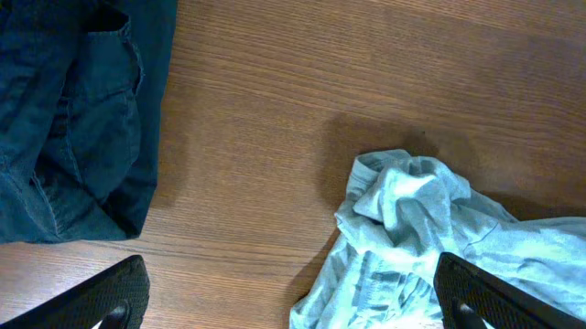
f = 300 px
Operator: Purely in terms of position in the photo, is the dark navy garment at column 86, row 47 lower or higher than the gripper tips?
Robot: The dark navy garment at column 86, row 47 is higher in the photo.
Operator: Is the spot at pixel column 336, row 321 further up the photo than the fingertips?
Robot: No.
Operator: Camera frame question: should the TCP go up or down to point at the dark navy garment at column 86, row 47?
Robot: Head up to aim at the dark navy garment.
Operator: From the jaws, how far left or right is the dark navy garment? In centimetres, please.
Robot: Approximately 13 cm to the left.
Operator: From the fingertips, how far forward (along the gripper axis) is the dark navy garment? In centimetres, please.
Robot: About 13 cm.
